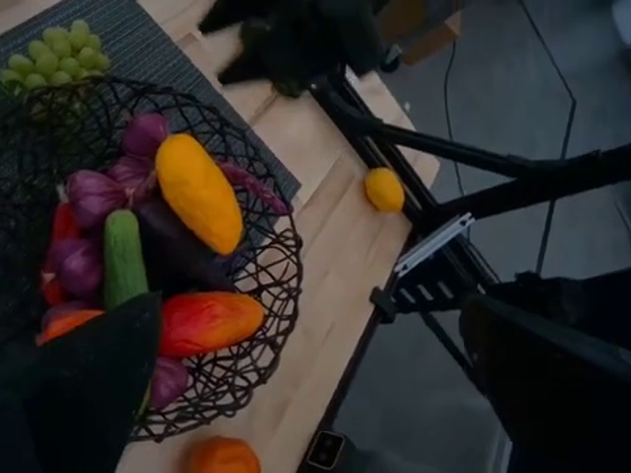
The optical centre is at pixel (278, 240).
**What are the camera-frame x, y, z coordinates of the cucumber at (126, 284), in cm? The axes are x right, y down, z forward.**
(-12.1, 3.5, 34.1)

